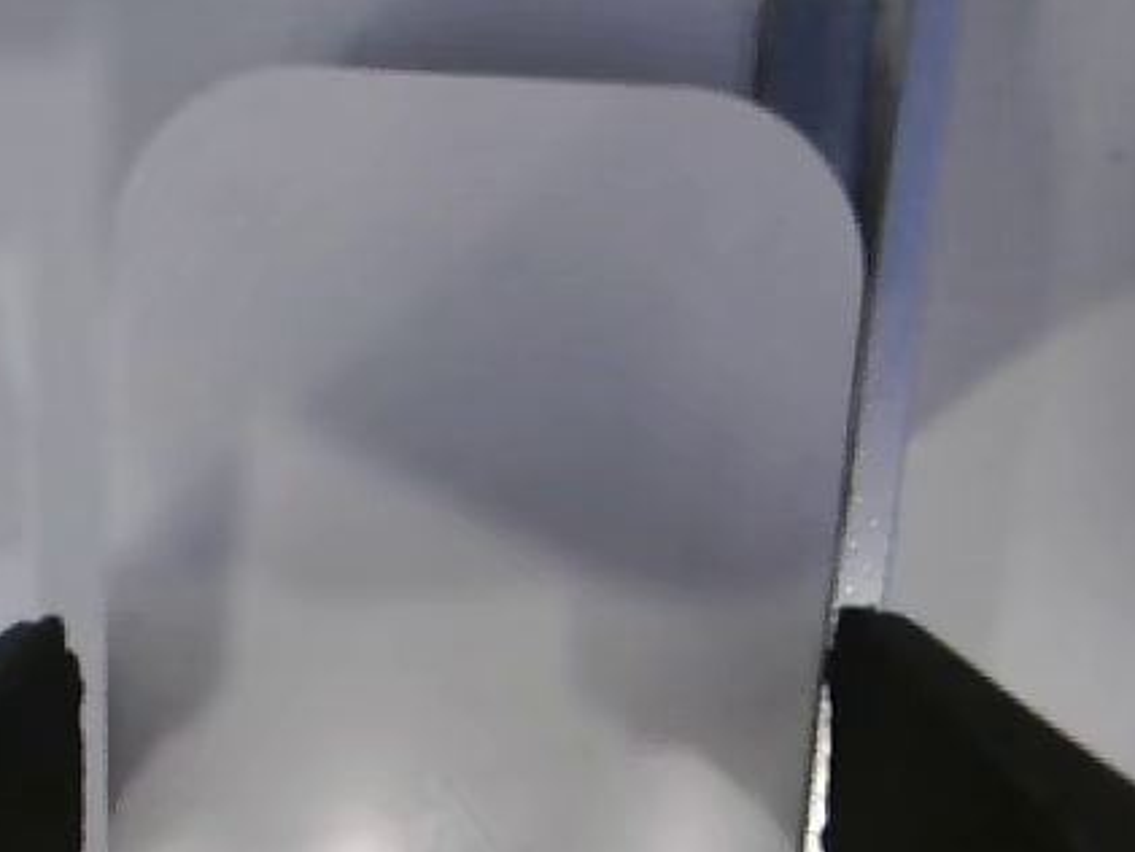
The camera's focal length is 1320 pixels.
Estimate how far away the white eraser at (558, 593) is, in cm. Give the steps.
True size ≈ 6.0 cm
Edges: (114, 590), (826, 596)
Apparent size = √((826 − 114)² + (596 − 590)²) = 712 px
Distance from the camera = focal length × true size / apparent size = 1320 × 6.0 / 712 = 11.1 cm
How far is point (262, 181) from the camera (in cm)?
10.7
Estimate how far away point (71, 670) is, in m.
0.117
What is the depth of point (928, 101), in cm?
13.1
